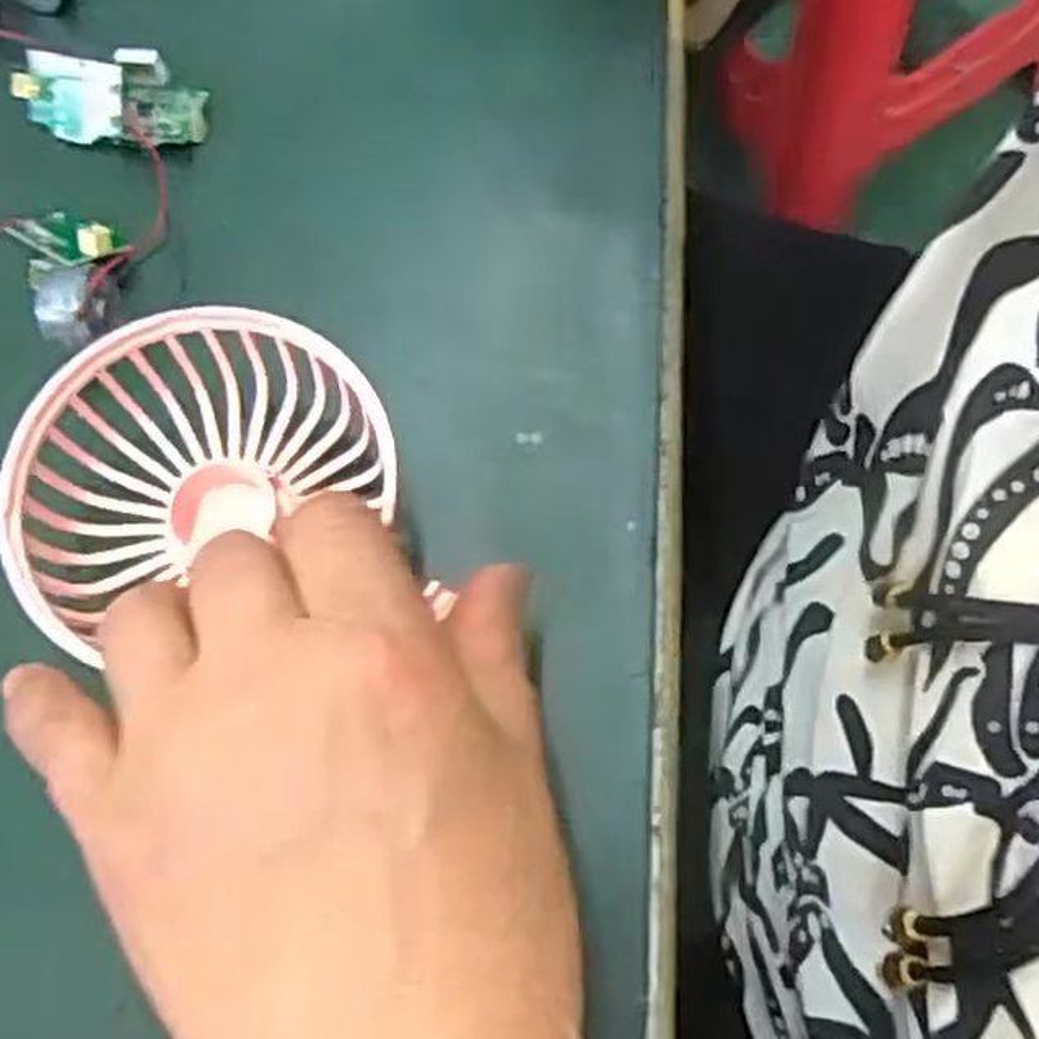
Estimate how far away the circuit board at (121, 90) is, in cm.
32.3
